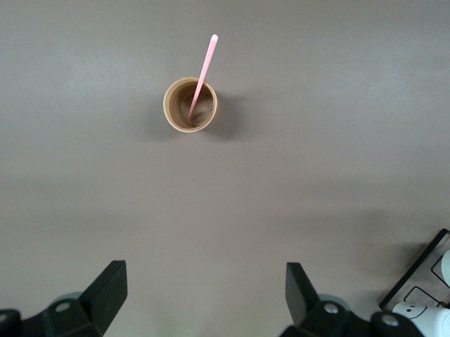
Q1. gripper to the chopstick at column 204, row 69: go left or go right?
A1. Left.

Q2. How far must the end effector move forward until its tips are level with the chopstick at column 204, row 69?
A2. 226 millimetres.

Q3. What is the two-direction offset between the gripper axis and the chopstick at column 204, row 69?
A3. Left: 18 millimetres; up: 170 millimetres.

